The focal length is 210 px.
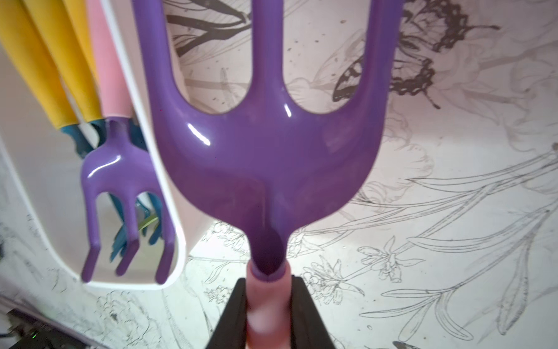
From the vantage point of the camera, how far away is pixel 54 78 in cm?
16.6

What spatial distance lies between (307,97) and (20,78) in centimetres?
25.0

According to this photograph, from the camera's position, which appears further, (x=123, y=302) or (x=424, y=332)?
(x=123, y=302)

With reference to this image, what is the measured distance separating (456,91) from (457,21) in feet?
0.12

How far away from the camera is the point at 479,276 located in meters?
0.16

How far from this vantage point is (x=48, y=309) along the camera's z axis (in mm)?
359

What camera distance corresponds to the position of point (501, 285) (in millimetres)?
159

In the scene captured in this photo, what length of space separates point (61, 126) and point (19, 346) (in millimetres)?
447

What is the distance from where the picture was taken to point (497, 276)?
0.518ft

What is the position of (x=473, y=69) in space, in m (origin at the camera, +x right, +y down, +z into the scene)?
(0.116, -0.058, 0.130)

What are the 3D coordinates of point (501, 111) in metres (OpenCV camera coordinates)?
(0.133, -0.035, 0.132)

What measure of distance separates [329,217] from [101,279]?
0.20 m

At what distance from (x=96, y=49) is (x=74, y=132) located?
0.269 ft

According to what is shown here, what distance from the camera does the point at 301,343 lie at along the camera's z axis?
64 millimetres

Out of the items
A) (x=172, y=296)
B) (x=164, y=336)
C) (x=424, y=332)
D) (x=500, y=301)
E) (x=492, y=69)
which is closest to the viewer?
(x=492, y=69)

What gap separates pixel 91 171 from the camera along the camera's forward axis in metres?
0.15

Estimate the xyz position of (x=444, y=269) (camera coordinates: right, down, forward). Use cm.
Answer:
(12.5, 6.7, 16.6)

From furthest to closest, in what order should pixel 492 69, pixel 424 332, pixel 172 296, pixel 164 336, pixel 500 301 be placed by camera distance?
1. pixel 164 336
2. pixel 172 296
3. pixel 424 332
4. pixel 500 301
5. pixel 492 69

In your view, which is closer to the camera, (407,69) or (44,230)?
(407,69)

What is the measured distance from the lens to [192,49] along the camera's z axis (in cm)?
16.9

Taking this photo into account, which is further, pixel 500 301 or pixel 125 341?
pixel 125 341

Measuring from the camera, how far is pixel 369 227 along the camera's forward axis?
6.75 inches

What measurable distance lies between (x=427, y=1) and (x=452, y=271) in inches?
6.80
